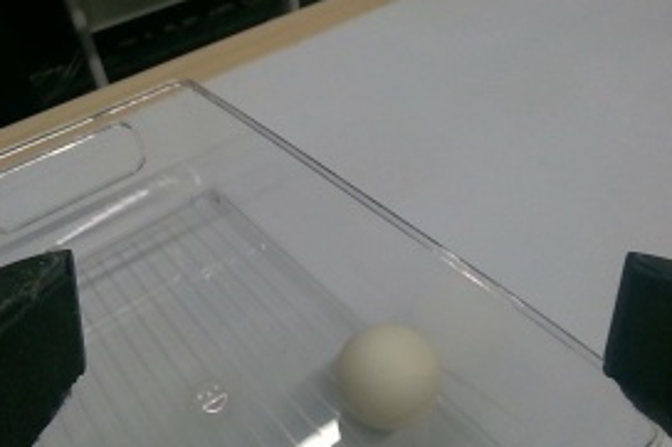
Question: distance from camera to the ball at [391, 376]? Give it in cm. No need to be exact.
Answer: 20cm

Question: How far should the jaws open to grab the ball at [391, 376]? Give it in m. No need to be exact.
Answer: 0.04m

